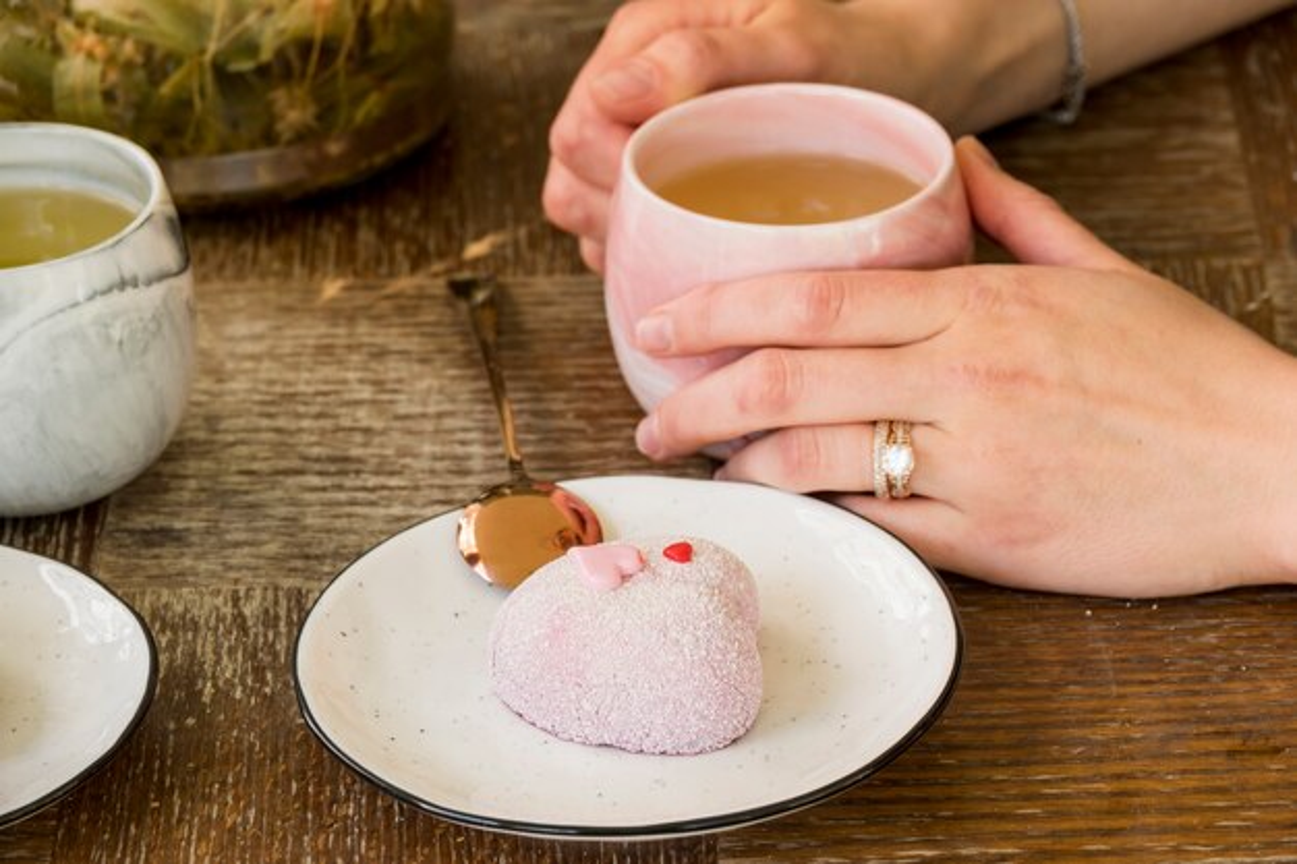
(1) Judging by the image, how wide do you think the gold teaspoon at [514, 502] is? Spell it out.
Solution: one inch
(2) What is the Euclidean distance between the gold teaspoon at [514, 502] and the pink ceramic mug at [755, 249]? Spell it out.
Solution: three inches
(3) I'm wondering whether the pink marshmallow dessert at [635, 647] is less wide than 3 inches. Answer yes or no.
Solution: yes
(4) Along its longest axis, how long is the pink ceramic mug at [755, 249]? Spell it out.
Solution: four inches
